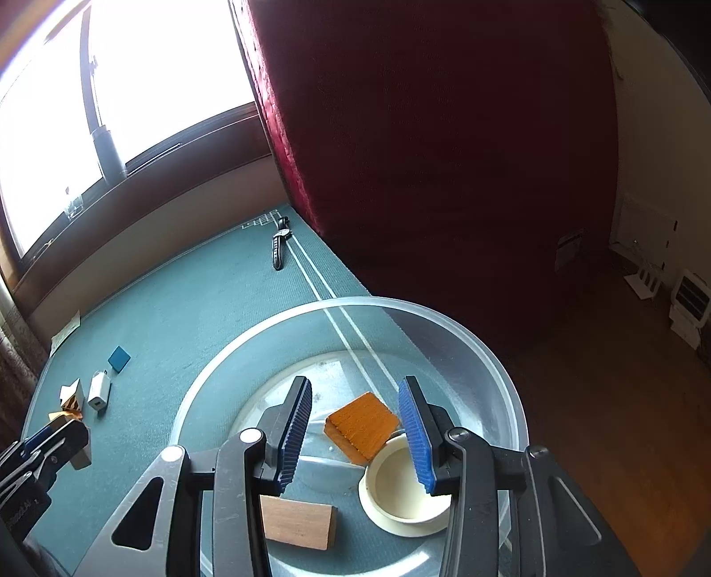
<question>What's the camera-distance offset of the bowl @ [489, 355] beyond the brown wooden block @ [297, 523]? Measure in centimeters. Leave out the unit.</question>
<answer>3.7</answer>
<question>What distance separates the orange block @ [362, 426] from the camera? Measure in centimeters. Leave out the unit.</question>
<answer>13.4</answer>
<question>What's the camera depth reading for the white round cup @ [407, 493]? Measure in centimeters. Leave out the unit.</question>
<answer>12.1</answer>
<question>More than 40 cm between the camera and the spot at pixel [250, 301]? Yes or no?</question>
<answer>no</answer>
